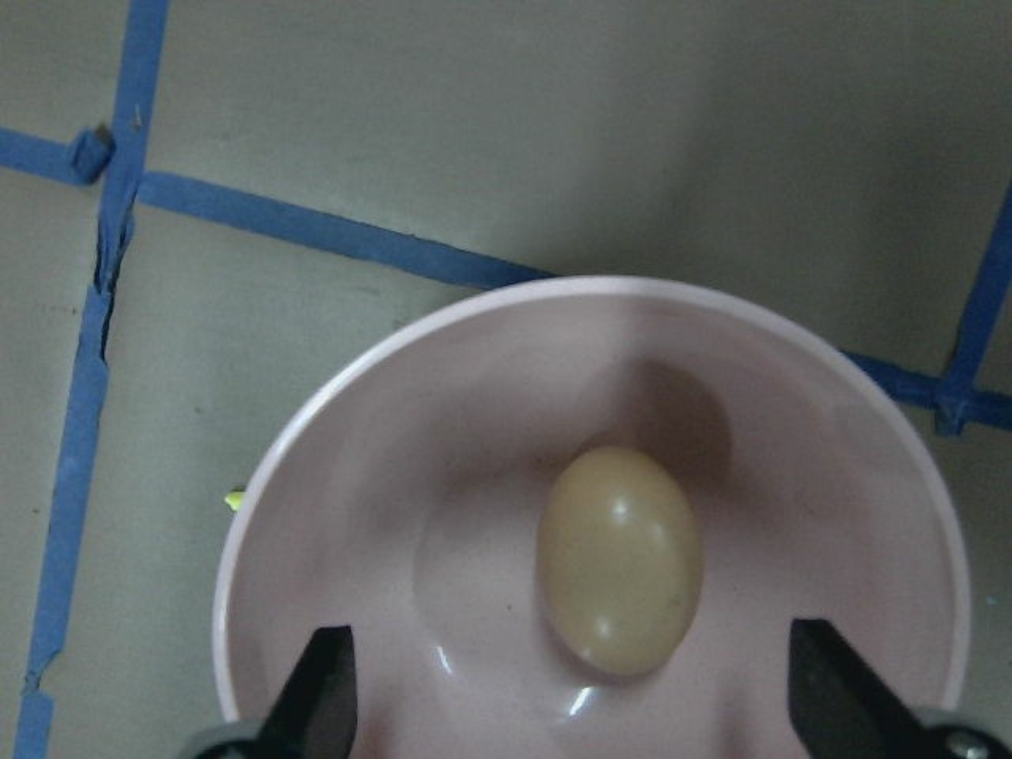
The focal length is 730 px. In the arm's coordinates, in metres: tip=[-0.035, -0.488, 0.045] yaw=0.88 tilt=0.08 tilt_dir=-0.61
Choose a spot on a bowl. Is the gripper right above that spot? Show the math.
Bowl: at (388, 517)
Going straight down, the gripper lands at: (559, 592)
Gap right in the image ≈ -0.046 m
Gap up in the image ≈ 0.013 m
Image right, in the arm's axes = (cos(yaw), sin(yaw)) = (cos(0.88), sin(0.88)) = (0.637, 0.771)
Image up, in the arm's axes = (-sin(yaw), cos(yaw)) = (-0.771, 0.637)
Move = gap right × image right + gap up × image up = -0.046 × (0.637, 0.771) + 0.013 × (-0.771, 0.637) = (-0.039, -0.027) m
Goal = tip + move = (-0.035, -0.488) + (-0.039, -0.027) = (-0.074, -0.515) m
Length of the move = √((-0.039)² + (-0.027)²) = 0.047 m
Lined up (within 0.02 m)? 0.047 ≥ 0.02, so no
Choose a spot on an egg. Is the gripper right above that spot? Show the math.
Egg: at (620, 552)
Going straight down, the gripper lands at: (559, 592)
Gap right in the image ≈ 0.015 m
Gap up in the image ≈ 0.011 m
Image right, in the arm's axes = (cos(yaw), sin(yaw)) = (cos(0.88), sin(0.88)) = (0.637, 0.771)
Image up, in the arm's axes = (-sin(yaw), cos(yaw)) = (-0.771, 0.637)
Move = gap right × image right + gap up × image up = 0.015 × (0.637, 0.771) + 0.011 × (-0.771, 0.637) = (0.001, 0.019) m
Goal = tip + move = (-0.035, -0.488) + (0.001, 0.019) = (-0.034, -0.469) m
Length of the move = √(0.001² + 0.019²) = 0.019 m
Lined up (within 0.02 m)? 0.019 < 0.02, so yes
